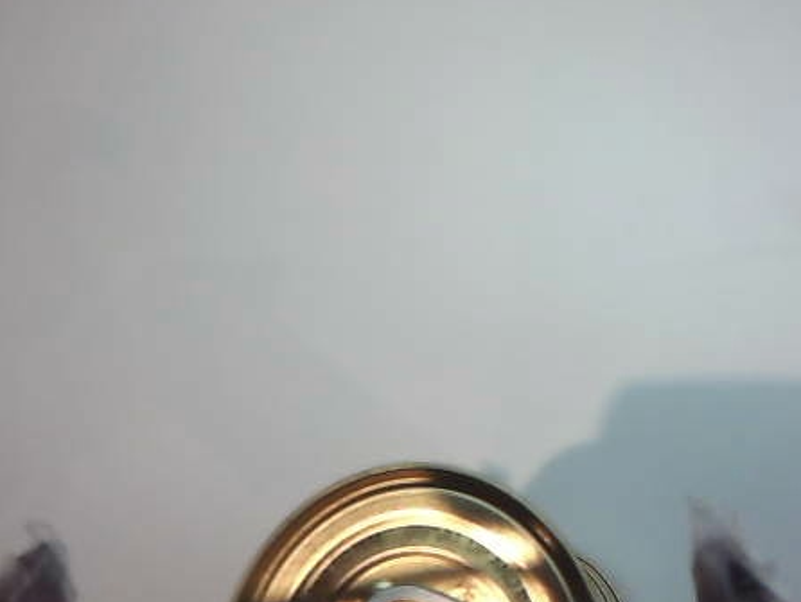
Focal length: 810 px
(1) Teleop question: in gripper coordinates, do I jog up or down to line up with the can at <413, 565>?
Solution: down
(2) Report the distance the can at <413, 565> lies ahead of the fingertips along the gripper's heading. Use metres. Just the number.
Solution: 0.015
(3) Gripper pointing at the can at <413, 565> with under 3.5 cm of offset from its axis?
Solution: yes
